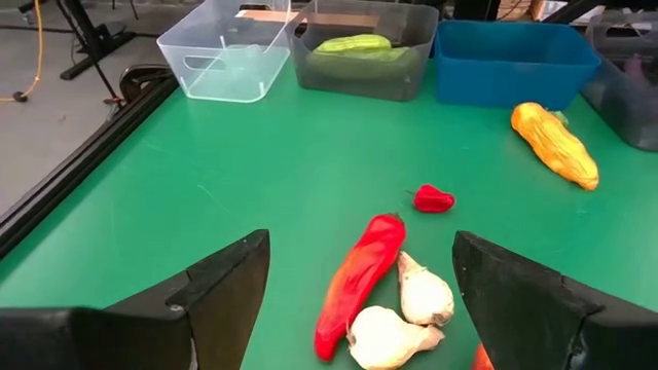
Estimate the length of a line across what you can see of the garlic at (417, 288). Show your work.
Real size ≈ 3.4 cm
Opposite edges: (401, 290), (449, 286)
Size in pixels = √((449 − 401)² + (290 − 286)²) = 48 px
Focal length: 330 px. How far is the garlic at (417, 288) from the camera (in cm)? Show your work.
Depth = focal length × real size ÷ size in pixels = 330 × 3.4 ÷ 48 = 23.4 cm
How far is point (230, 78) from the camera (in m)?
0.447
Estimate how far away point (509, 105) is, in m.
0.439
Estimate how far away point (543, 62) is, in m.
0.486
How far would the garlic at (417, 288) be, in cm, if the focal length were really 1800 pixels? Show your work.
Depth = focal length × real size ÷ size in pixels = 1800 × 3.4 ÷ 48 = 127.5 cm
